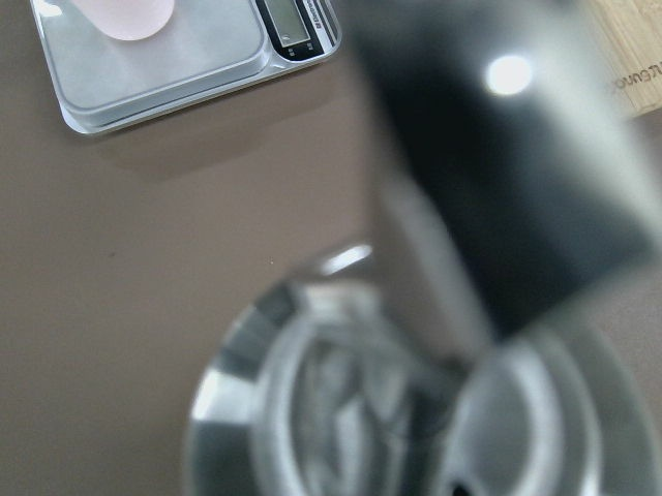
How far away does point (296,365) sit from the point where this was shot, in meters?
Approximately 0.224 m.
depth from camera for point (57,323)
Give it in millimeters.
Approximately 319 mm.
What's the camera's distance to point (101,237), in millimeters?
Approximately 332 mm.
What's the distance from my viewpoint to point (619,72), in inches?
Approximately 14.1 in.
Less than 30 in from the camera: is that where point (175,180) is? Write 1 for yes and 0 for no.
1
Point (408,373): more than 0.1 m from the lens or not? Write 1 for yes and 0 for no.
1
